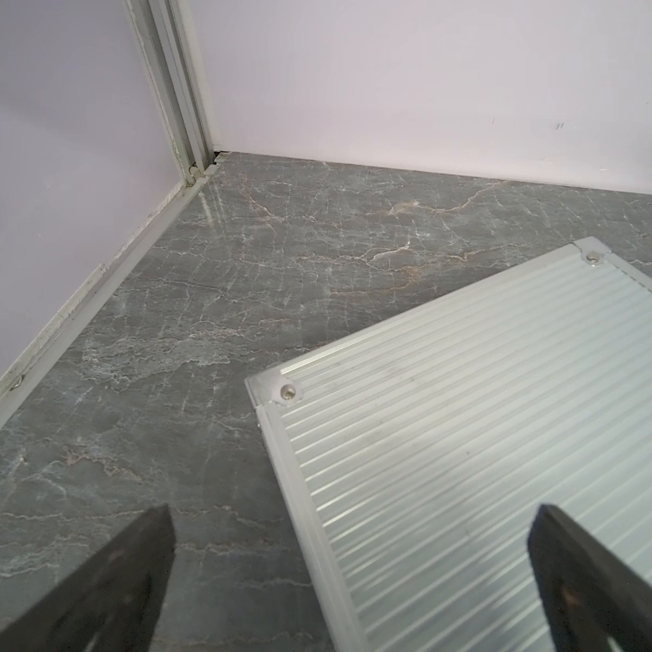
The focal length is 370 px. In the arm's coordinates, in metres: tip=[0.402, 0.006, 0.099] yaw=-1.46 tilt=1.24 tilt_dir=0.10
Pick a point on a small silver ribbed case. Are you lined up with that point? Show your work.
Small silver ribbed case: pixel (550, 422)
Going straight down, the gripper lands at: (344, 554)
Gap right in the image: about 0.079 m
Gap up in the image: about 0.041 m
Image right, in the arm's axes = (cos(yaw), sin(yaw)) = (cos(-1.46), sin(-1.46)) = (0.111, -0.994)
Image up, in the arm's axes = (-sin(yaw), cos(yaw)) = (0.994, 0.111)
Move = gap right * image right + gap up * image up = 0.079 * (0.111, -0.994) + 0.041 * (0.994, 0.111) = (0.050, -0.074) m
New position = tip + move = (0.402, 0.006) + (0.050, -0.074) = (0.452, -0.068) m
Distance to move = sqrt(0.050^2 + (-0.074)^2) = 0.089 m
Lined up (within 0.02 m)? 0.089 >= 0.02, so no
